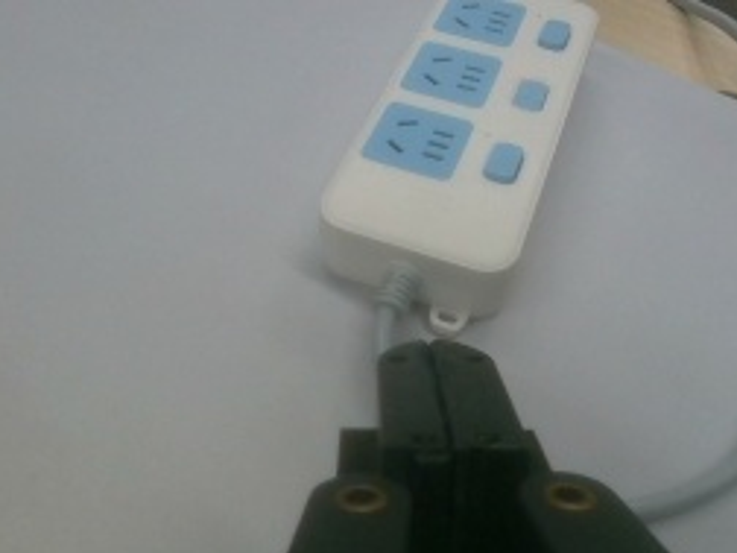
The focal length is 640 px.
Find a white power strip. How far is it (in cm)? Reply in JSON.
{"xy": [440, 177], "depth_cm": 22.6}
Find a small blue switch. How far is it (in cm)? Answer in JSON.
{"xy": [504, 159], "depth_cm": 22.9}
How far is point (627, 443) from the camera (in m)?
0.207
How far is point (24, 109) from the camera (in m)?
0.283
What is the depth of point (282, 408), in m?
0.210
